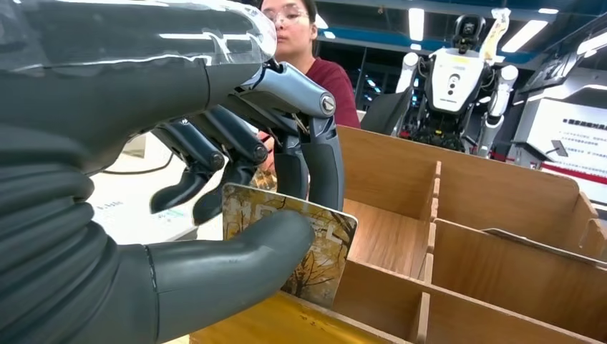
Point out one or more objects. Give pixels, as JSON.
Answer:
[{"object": "room key card", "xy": [323, 266]}]

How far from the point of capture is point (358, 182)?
285 mm
